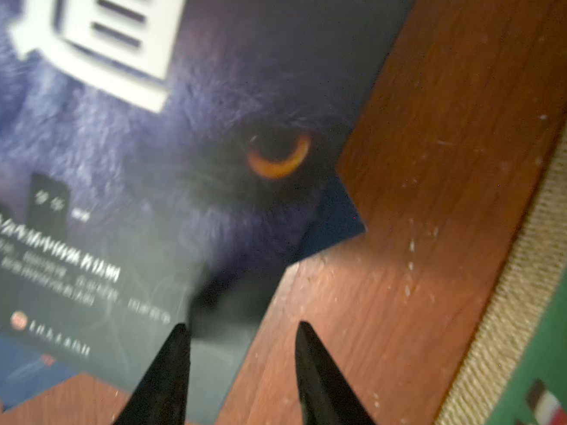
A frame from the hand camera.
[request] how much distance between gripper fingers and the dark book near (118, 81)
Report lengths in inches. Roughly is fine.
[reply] Roughly 3 inches.
